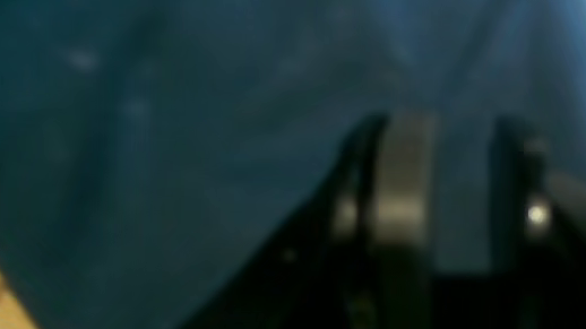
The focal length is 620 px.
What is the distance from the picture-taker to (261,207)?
16.7cm

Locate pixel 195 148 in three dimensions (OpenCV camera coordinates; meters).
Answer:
(-0.024, -0.004, 0.174)

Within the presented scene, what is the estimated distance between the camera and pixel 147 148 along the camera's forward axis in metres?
0.18

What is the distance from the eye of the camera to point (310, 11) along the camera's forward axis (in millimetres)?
170

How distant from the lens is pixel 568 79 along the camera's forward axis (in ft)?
0.47

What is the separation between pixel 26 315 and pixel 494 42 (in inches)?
5.74

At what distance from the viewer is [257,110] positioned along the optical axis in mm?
171

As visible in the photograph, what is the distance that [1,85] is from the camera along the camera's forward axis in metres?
0.19

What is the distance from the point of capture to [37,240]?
0.18 m

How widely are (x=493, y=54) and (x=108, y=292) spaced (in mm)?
116

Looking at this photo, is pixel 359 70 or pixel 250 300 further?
pixel 359 70

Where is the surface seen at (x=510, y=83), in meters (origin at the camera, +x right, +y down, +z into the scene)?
(0.054, -0.021, 0.150)

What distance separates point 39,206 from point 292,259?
0.382 feet

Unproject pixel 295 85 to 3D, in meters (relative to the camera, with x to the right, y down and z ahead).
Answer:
(0.002, -0.021, 0.169)

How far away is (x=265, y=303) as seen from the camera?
0.250ft

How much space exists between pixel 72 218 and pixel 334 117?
7.3cm

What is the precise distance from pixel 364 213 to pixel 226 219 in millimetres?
82

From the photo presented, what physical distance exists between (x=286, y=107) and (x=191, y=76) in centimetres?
2.7

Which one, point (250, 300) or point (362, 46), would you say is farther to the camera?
point (362, 46)

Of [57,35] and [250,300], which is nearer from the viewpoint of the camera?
[250,300]

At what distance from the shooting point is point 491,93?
0.496ft
